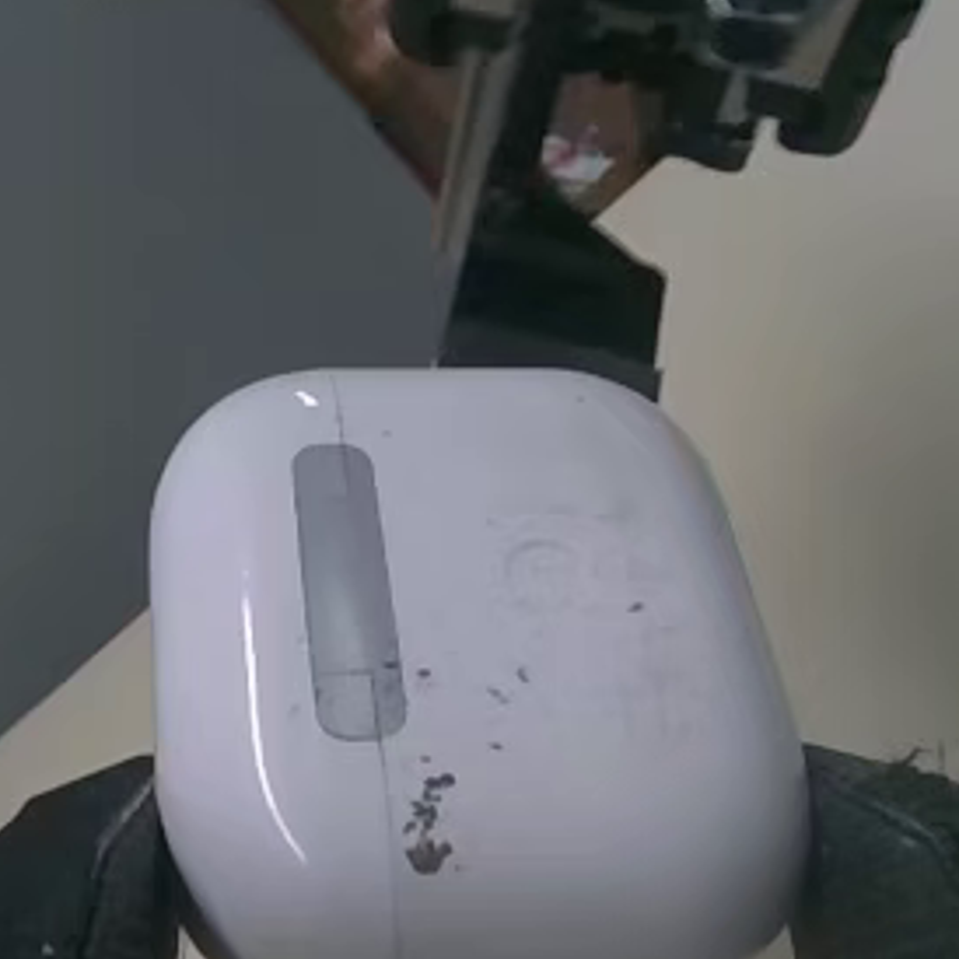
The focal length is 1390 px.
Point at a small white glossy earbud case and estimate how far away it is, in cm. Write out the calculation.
Pixel: (481, 754)
Endpoints: (159, 705), (778, 682)
Size in pixels = sqrt((778 - 159)**2 + (705 - 682)**2) = 619 px
True size ~ 4.1 cm
Distance = focal length * true size / size in pixels = 1390 * 4.1 / 619 = 9.2 cm
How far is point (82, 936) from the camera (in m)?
0.073
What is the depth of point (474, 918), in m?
0.083
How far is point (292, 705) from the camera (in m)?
0.087
